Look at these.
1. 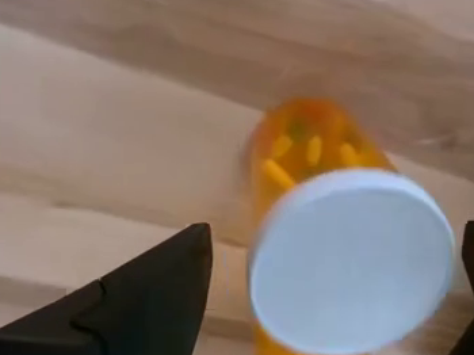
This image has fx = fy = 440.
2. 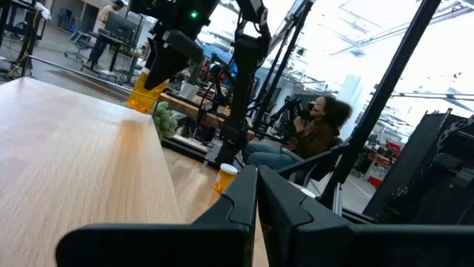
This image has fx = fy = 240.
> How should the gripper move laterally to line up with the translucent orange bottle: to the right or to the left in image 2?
left
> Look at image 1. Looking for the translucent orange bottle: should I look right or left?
right
